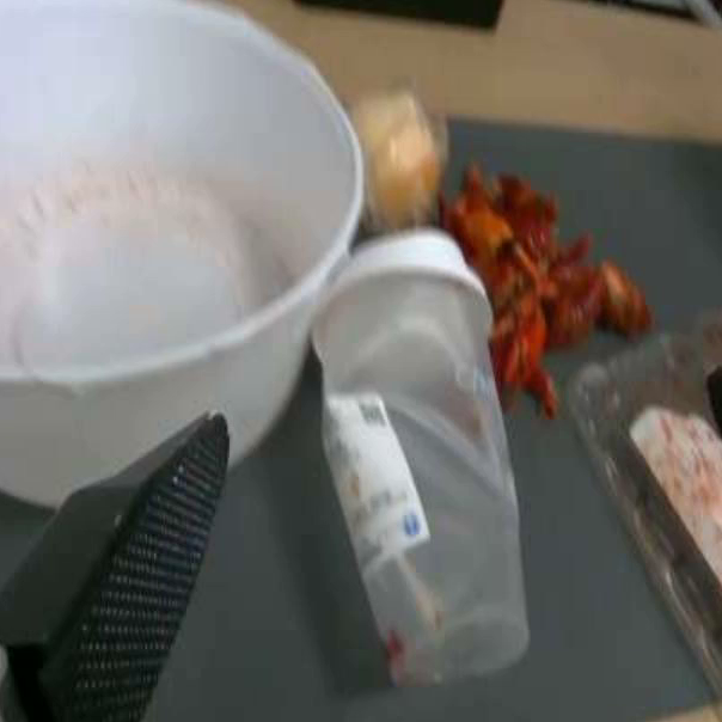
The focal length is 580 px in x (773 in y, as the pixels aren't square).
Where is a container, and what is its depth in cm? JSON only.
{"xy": [414, 420], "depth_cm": 23.9}
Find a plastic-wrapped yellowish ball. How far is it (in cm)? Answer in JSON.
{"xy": [402, 139], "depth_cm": 36.4}
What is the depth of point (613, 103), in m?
0.586
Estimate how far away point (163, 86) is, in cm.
32.2
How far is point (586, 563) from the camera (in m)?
0.286
